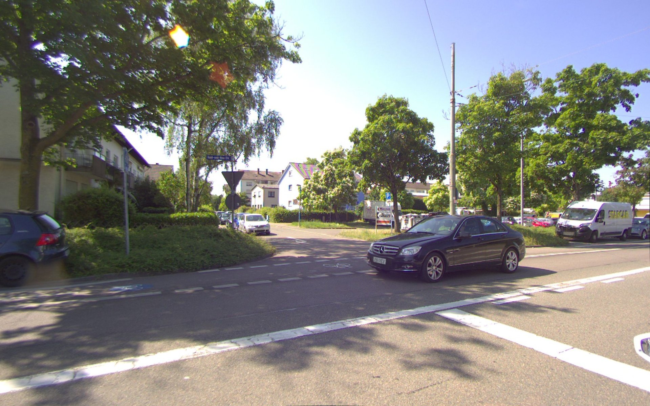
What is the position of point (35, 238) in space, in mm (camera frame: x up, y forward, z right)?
(-657, 6915, -6069)

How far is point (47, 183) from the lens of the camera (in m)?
14.4

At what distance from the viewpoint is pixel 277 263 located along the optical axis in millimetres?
9719

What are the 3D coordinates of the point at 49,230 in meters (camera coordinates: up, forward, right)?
(-0.53, 7.16, -5.97)

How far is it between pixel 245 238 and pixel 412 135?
595 inches

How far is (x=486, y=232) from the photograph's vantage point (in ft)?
25.8

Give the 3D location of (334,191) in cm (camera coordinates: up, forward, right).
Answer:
(158, 3887, 78)

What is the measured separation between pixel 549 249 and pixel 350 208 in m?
36.9

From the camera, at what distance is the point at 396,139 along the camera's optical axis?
23037 mm

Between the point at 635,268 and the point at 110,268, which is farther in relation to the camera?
the point at 635,268

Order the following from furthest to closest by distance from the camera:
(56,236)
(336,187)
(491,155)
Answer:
(336,187), (491,155), (56,236)

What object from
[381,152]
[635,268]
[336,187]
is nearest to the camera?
[635,268]

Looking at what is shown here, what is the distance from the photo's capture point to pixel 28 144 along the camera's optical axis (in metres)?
9.20

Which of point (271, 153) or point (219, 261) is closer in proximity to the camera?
point (219, 261)

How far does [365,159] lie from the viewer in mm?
22963

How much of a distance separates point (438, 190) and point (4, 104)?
162 feet

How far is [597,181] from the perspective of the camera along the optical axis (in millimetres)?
25024

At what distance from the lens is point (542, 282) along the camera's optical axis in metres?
7.06

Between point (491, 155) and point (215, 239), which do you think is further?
point (491, 155)

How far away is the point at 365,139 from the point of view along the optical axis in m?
21.9

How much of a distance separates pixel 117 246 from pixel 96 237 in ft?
2.67

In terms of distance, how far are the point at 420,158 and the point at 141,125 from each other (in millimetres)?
19660

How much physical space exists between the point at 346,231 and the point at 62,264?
1680 cm
